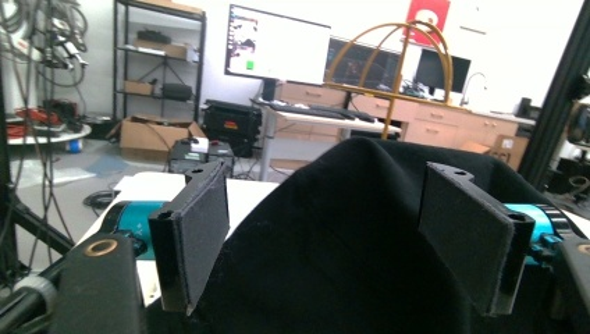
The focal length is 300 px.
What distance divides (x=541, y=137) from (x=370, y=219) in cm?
161.0

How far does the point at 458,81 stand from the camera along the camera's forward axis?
3.293m

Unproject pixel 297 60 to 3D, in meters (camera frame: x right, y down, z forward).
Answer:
(0.011, -0.637, 1.805)

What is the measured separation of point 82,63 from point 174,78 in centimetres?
78.7

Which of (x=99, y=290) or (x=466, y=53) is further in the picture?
(x=466, y=53)

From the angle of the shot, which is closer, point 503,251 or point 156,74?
point 503,251

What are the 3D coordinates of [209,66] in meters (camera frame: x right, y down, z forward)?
(-0.828, -0.974, 2.906)

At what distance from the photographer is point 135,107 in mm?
2929

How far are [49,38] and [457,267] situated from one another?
2.973 m

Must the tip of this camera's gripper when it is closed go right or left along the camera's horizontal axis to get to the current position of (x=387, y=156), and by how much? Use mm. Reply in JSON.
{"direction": "right", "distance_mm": 37}

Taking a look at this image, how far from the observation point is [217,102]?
2.818m

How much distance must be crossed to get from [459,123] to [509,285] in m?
3.396

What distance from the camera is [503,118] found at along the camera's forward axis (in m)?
3.021

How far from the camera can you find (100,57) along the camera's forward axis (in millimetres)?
2682

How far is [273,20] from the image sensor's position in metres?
1.693

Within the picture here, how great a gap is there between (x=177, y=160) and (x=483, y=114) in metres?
2.954

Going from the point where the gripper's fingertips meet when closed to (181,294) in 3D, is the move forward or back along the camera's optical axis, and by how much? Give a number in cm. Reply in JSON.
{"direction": "back", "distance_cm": 4.4}

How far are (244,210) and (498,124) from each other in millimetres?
3387

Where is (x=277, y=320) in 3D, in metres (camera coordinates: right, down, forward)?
(-0.009, 0.081, 0.158)

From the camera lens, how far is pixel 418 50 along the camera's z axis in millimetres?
3225

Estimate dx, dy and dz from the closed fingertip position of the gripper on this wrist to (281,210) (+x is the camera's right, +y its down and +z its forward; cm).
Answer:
(-1.7, 1.5, 4.5)

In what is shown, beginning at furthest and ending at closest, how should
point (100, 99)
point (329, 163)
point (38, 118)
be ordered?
1. point (100, 99)
2. point (38, 118)
3. point (329, 163)

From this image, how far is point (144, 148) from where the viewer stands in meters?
2.392

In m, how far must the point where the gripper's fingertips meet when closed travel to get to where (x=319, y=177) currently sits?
0.044

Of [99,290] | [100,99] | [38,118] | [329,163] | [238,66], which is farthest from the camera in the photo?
[100,99]

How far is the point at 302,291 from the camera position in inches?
6.31

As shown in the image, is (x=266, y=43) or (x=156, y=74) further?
(x=156, y=74)
